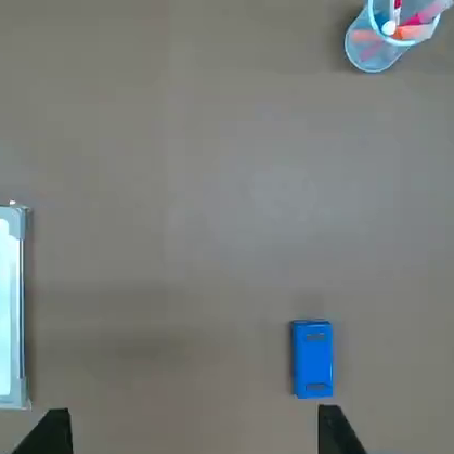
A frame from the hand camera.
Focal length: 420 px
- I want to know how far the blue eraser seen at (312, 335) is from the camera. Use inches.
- approximately 23.4 inches
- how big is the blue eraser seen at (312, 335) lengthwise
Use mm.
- approximately 110 millimetres
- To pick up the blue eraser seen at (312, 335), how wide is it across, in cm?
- approximately 5.7 centimetres
